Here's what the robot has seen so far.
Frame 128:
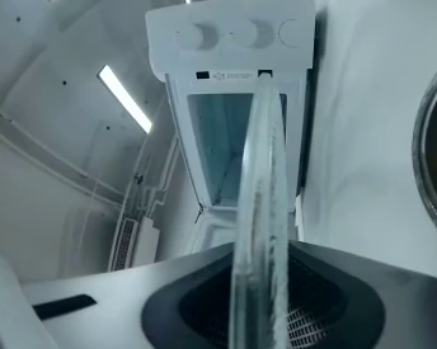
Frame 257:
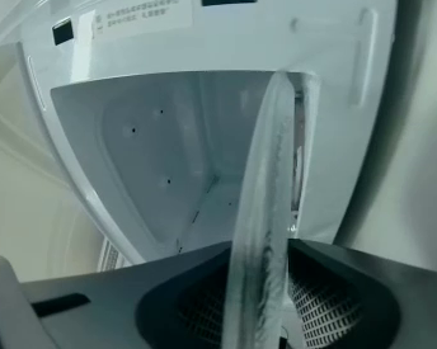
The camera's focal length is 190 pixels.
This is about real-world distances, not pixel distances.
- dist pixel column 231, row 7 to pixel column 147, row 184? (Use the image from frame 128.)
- Approx. 134.6 inches
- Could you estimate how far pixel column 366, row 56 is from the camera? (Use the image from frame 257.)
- Approx. 1.9 inches
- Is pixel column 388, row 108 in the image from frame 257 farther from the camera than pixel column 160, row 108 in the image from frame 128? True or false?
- False
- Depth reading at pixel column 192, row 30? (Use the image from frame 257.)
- Approx. 2.6 inches
